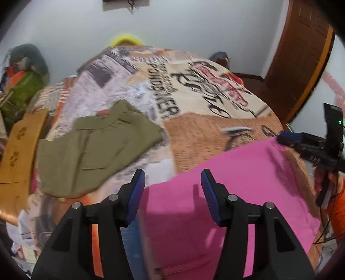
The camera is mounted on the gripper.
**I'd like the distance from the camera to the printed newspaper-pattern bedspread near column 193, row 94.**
~0.332 m

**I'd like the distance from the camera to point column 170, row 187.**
~0.157 m

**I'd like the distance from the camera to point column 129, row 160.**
~0.229 m

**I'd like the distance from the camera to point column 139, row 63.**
~0.423 m

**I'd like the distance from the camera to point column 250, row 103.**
~0.366 m

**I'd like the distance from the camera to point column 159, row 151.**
~0.212 m

